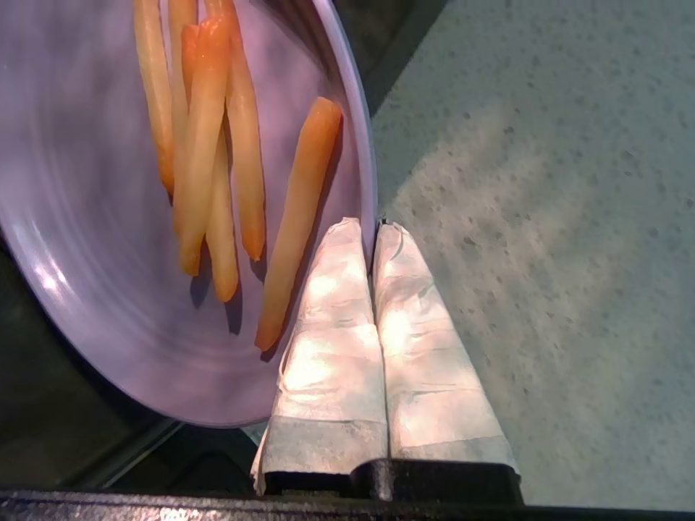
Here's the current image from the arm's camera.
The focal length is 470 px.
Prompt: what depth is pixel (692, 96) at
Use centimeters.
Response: 17.8

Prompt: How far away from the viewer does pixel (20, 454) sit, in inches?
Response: 8.9

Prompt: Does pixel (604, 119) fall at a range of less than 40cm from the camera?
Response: Yes

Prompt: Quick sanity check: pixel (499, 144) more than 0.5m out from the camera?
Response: No

